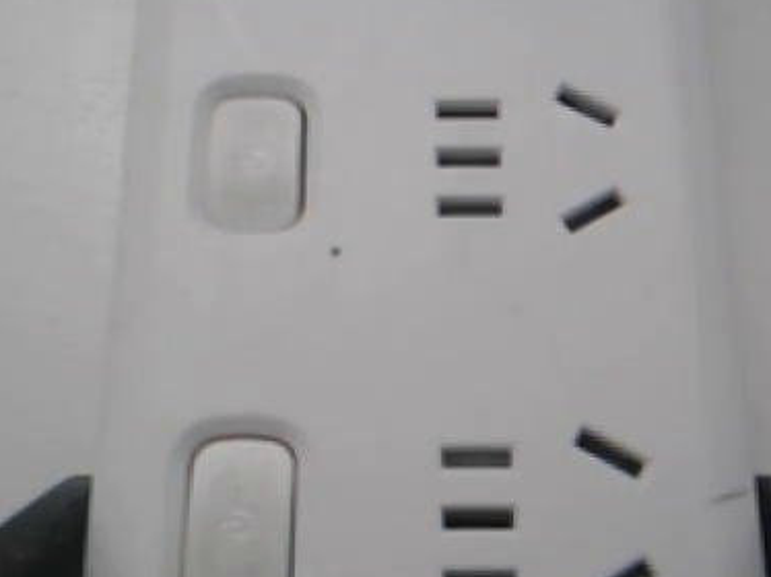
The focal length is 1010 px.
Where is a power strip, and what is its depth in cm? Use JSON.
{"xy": [425, 493], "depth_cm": 10.8}
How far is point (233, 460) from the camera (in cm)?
10.9
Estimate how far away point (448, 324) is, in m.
0.12
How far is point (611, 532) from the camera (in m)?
0.11
